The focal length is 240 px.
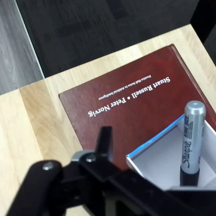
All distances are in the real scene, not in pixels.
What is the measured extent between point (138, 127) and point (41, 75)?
3.687 feet

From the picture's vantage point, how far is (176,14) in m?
1.437

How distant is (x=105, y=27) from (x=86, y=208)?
141.8cm

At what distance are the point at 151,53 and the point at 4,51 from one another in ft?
4.113

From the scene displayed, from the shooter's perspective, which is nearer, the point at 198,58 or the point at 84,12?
the point at 198,58

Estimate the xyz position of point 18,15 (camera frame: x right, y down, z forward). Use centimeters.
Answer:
(-51.5, -53.9, 148.1)

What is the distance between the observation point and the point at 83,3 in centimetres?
148.8

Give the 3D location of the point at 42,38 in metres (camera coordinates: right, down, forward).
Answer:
(-0.372, -0.396, 1.430)

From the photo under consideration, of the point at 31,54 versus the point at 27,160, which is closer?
the point at 27,160

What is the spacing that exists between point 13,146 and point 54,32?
1172 mm

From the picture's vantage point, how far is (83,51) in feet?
4.574

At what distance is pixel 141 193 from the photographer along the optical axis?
0.085m

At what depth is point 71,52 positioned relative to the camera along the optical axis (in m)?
1.396

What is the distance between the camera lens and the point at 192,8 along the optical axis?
4.752 feet

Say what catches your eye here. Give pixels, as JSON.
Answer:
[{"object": "silver marker", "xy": [193, 139]}]

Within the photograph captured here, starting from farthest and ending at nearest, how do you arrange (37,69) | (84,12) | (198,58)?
(84,12) → (37,69) → (198,58)

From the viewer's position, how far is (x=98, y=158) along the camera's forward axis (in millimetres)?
117

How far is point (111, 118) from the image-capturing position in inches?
13.74
